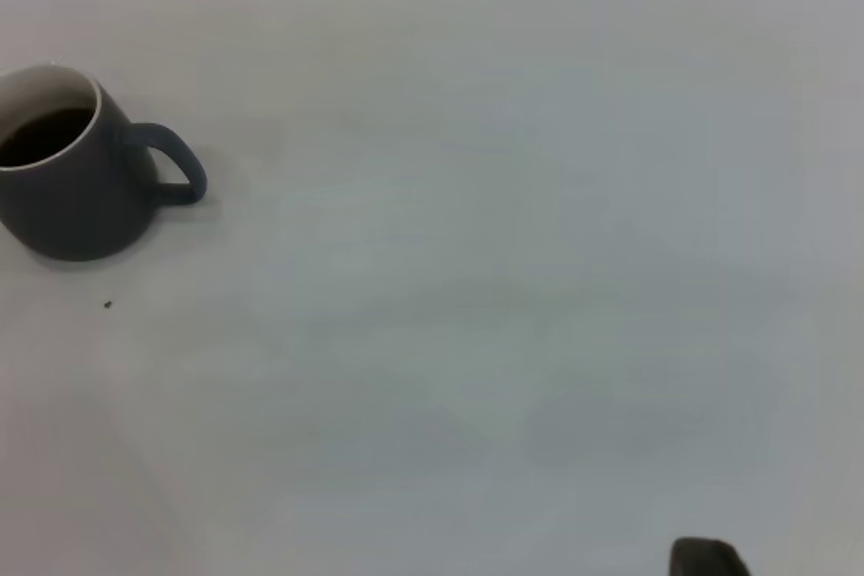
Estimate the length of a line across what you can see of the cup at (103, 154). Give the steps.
Real span ~ 10.3 cm
Endpoints: (103, 88), (103, 257)
Span in the image = 257 - 88 = 169 px
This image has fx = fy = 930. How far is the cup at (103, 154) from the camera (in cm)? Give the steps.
Distance from the camera = focal length * real span / span in the image = 930 * 10.3 / 169 = 56.7 cm
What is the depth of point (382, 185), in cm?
60.1
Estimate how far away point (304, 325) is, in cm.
55.0
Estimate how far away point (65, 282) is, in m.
0.57
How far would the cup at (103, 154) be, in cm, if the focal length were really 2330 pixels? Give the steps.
Distance from the camera = focal length * real span / span in the image = 2330 * 10.3 / 169 = 142.0 cm
